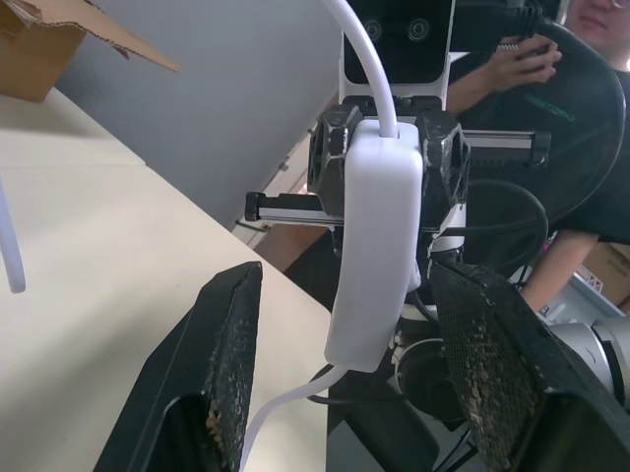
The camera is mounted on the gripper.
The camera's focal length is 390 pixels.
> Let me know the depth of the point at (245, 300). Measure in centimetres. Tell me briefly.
The depth of the point at (245, 300) is 8.8 centimetres.
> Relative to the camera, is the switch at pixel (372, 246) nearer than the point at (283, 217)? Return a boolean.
True
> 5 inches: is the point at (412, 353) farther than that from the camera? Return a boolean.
True
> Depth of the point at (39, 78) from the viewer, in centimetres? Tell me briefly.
The distance from the camera to the point at (39, 78) is 49.4 centimetres.
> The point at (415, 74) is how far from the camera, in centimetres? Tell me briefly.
The depth of the point at (415, 74) is 14.2 centimetres.
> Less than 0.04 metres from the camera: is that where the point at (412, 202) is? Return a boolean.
False
